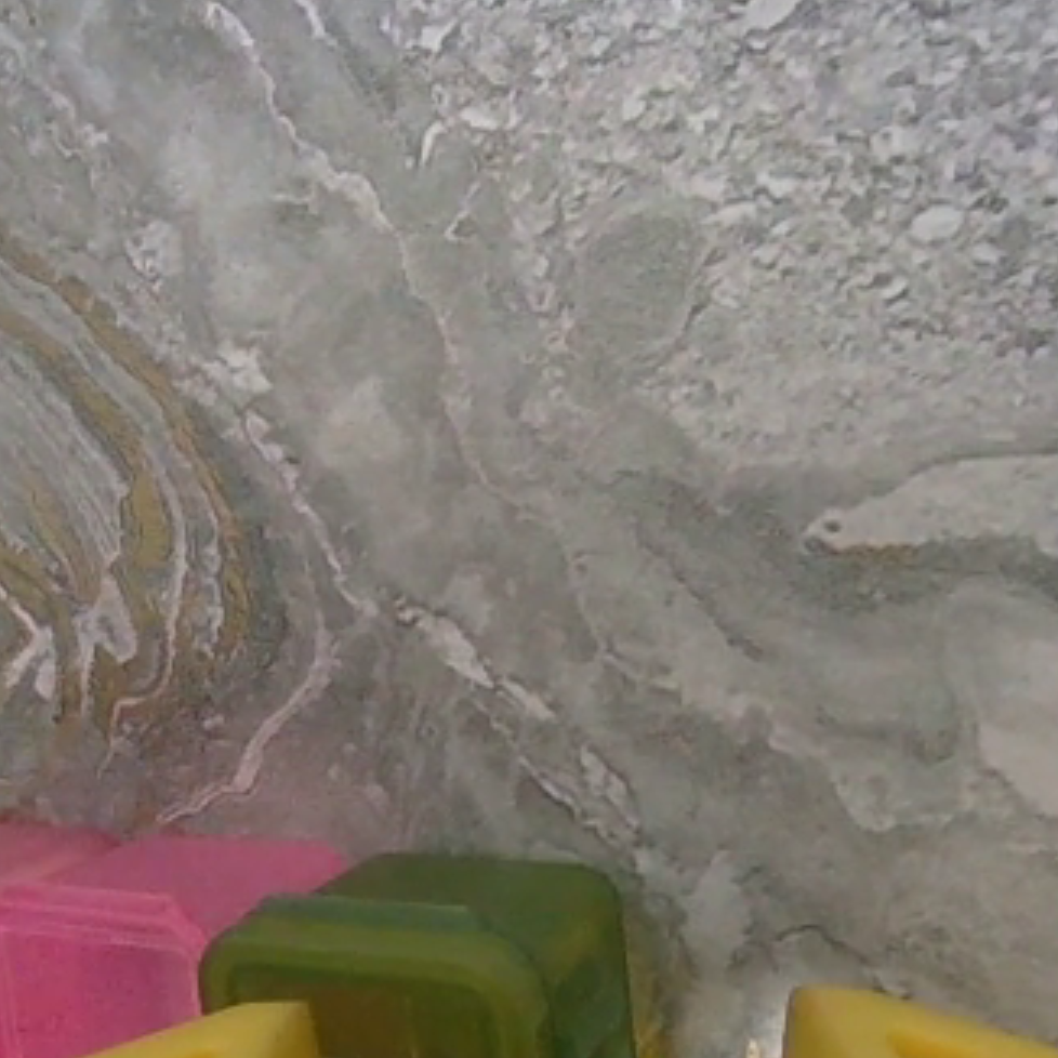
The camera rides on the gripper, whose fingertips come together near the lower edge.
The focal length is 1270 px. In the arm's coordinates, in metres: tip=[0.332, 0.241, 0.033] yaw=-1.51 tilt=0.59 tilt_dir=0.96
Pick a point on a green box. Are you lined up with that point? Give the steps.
Green box: at (459, 978)
Where the gripper would land: (554, 1055)
Error right in the picture ~ -0.005 m
Error up in the picture ~ 0.007 m
Picture right, in the arm's axes = (cos(yaw), sin(yaw)) = (cos(-1.51), sin(-1.51)) = (0.061, -0.998)
Picture up, in the arm's axes = (-sin(yaw), cos(yaw)) = (0.998, 0.061)
Move = error right * picture right + error up * picture up = -0.005 * (0.061, -0.998) + 0.007 * (0.998, 0.061) = (0.007, 0.005) m
Target = tip + move = (0.332, 0.241) + (0.007, 0.005) = (0.339, 0.246) m
Length of the move = sqrt(0.007**2 + 0.005**2) = 0.009 m
Lined up (within 0.02 m)? 0.009 < 0.02, so yes
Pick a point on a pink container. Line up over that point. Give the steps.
Pink container: at (40, 946)
Where the gripper would land: (554, 1055)
Error right in the picture ~ -0.047 m
Error up in the picture ~ 0.003 m
Picture right, in the arm's axes = (cos(yaw), sin(yaw)) = (cos(-1.51), sin(-1.51)) = (0.061, -0.998)
Picture up, in the arm's axes = (-sin(yaw), cos(yaw)) = (0.998, 0.061)
Move = error right * picture right + error up * picture up = -0.047 * (0.061, -0.998) + 0.003 * (0.998, 0.061) = (0.000, 0.047) m
Target = tip + move = (0.332, 0.241) + (0.000, 0.047) = (0.332, 0.288) m
Length of the move = sqrt(0.000**2 + 0.047**2) = 0.047 m
Already lined up (within 0.02 m)? 0.047 >= 0.02, so no
